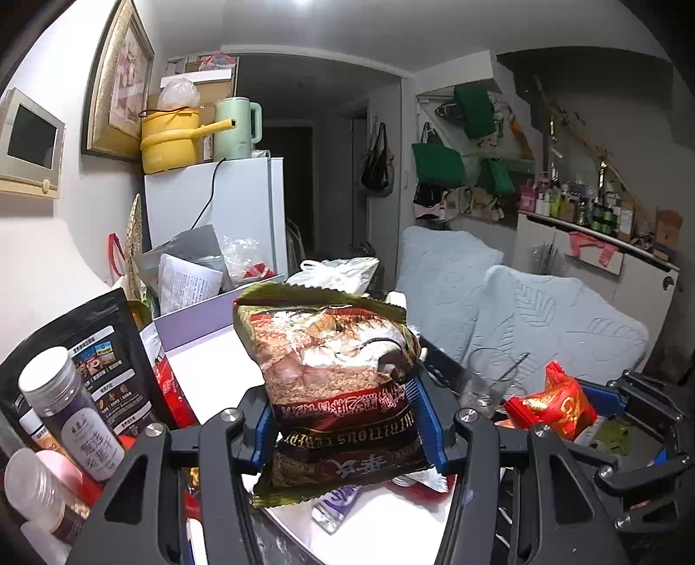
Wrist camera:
<question>camera to the surface at column 330, row 376 distance pls
Tell me briefly.</question>
<answer>About 78mm from the camera.</answer>
<question>camera to the cereal bag at column 335, row 383 distance pls
Tell me briefly.</question>
<answer>About 77mm from the camera.</answer>
<question>camera to the surface at column 455, row 426 distance pls
Tell me briefly.</question>
<answer>About 72mm from the camera.</answer>
<question>camera to the surface at column 148, row 185 distance pls
Tell me briefly.</question>
<answer>About 659mm from the camera.</answer>
